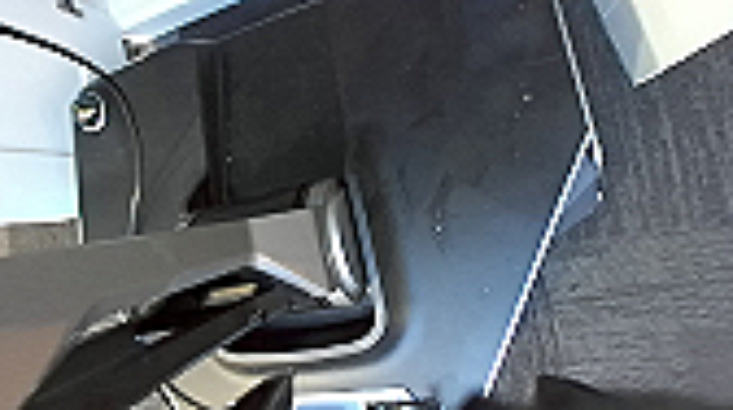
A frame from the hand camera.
**does the camera sit more than 100 centimetres from pixel [338, 85]
True or false?**
False

**How far is pixel [325, 268] from where the picture was taken? Use cm. No need to be exact. Don't use digits.**
Thirty-three centimetres

**Where along the depth axis is pixel [76, 41], counting from the camera? Use cm. No need to be exact. Don't use digits.**
Sixty-nine centimetres

**pixel [290, 133] or pixel [661, 355] nearer to camera**
Pixel [290, 133]

**What depth does the camera see pixel [246, 346] at? Use cm. No need to be exact. Don't use digits.**
Forty-five centimetres

